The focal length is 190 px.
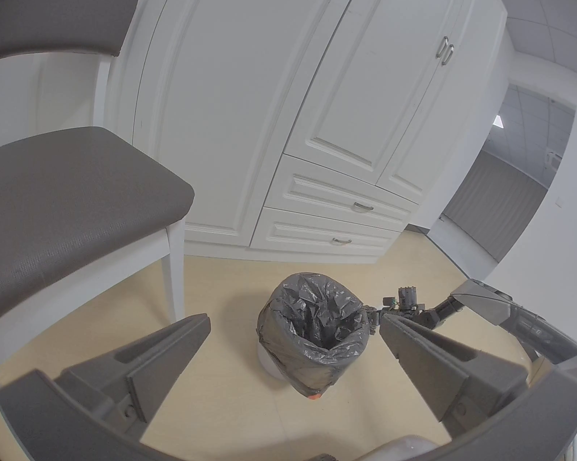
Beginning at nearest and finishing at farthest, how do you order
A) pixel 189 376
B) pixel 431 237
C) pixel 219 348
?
pixel 189 376, pixel 219 348, pixel 431 237

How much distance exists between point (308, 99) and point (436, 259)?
6.796 ft

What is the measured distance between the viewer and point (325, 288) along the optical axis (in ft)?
1.504

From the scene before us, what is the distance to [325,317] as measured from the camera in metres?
0.414

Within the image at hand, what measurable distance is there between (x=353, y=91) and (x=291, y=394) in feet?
2.803

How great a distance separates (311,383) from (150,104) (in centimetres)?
70.8

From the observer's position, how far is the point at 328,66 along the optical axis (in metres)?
0.380

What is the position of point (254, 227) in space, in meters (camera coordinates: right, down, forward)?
(-0.118, -0.012, 0.653)

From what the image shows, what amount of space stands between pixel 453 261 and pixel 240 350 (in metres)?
2.595

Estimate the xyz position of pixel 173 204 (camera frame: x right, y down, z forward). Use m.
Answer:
(-0.120, -0.027, 0.178)

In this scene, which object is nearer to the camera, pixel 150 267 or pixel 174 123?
pixel 174 123

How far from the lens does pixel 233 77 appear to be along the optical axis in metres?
0.351

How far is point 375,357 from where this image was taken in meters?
0.573

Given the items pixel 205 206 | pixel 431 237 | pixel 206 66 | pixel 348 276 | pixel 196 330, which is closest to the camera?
pixel 196 330

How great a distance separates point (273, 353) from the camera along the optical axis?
0.360 meters

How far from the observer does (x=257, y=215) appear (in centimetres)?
62.7

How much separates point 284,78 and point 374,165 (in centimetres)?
42.7

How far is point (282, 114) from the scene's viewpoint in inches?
17.33

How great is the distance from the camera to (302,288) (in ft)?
1.428

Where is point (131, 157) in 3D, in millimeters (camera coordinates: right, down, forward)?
(-226, -103, 213)

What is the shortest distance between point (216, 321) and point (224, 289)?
0.124m

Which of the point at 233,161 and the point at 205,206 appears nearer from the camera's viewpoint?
the point at 233,161

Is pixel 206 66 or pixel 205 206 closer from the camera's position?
pixel 206 66
